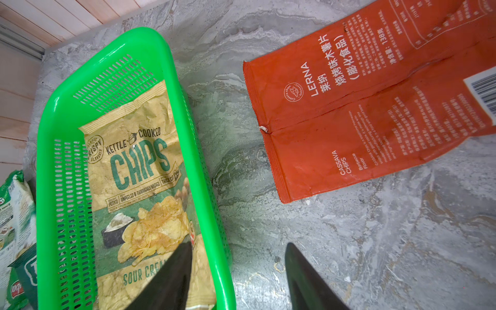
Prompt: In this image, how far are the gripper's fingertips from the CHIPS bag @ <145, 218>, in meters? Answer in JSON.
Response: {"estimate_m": 0.211}

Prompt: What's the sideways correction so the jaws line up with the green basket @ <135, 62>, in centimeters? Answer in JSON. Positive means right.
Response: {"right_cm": -15.7}

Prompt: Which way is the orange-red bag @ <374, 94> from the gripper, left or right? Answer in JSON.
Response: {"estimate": "right"}

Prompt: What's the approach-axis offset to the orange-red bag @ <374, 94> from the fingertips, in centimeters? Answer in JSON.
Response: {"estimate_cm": 15.5}

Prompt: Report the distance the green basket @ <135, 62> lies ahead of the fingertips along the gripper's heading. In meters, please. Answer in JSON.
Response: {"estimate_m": 0.225}

